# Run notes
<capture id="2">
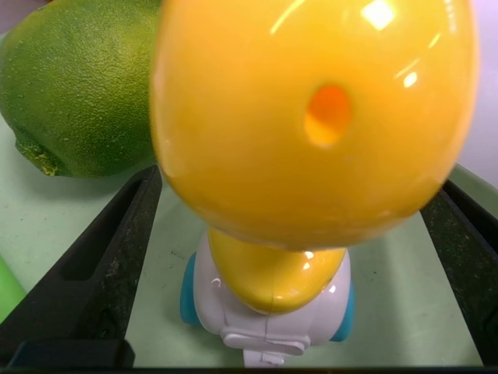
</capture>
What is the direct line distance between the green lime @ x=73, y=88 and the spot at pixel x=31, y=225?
72 mm
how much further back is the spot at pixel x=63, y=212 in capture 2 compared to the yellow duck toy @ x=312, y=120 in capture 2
103 mm
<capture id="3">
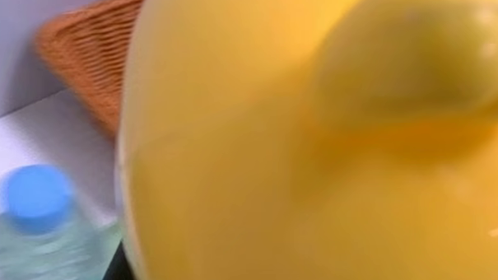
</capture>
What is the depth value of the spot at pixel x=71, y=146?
498 mm
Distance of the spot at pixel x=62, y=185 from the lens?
260 mm
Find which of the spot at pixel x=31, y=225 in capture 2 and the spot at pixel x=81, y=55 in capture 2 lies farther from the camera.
the spot at pixel x=31, y=225 in capture 2
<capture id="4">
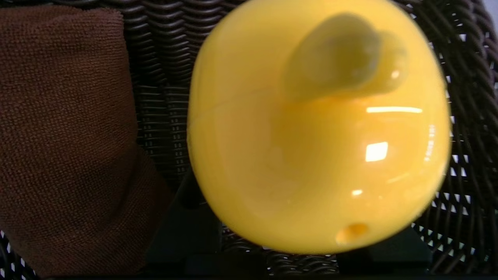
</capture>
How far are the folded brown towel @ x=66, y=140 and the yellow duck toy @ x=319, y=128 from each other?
98 mm
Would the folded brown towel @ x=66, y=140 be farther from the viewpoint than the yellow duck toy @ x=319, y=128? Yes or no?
yes
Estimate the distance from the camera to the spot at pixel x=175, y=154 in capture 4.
188 mm
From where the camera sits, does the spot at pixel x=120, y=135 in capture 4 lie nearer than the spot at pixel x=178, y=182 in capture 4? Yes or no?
yes
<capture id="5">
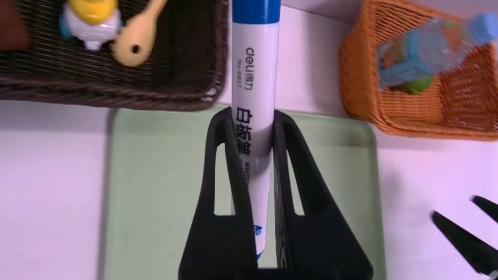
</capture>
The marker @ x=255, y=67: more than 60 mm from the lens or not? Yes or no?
yes
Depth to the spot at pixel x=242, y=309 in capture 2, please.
97 mm
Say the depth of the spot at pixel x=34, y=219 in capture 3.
250 mm
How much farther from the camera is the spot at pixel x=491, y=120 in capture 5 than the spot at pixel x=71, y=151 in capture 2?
434 mm
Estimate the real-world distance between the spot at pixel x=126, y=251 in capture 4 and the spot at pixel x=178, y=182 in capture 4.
67 mm
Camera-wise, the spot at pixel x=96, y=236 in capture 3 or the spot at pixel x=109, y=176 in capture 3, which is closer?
the spot at pixel x=96, y=236 in capture 3
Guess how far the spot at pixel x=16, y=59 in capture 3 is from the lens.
482 mm
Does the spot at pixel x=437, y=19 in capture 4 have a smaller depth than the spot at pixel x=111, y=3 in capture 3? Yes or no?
yes
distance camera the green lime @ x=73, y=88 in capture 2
107 mm
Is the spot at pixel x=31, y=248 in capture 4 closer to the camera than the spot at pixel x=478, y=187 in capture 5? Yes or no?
yes
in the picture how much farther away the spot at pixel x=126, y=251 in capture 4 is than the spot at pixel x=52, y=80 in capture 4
28 mm
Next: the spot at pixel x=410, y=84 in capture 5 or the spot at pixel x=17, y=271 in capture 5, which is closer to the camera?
the spot at pixel x=17, y=271 in capture 5
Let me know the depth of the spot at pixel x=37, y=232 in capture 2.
144 mm
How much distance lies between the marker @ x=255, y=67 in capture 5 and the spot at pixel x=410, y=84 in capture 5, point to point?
462 mm
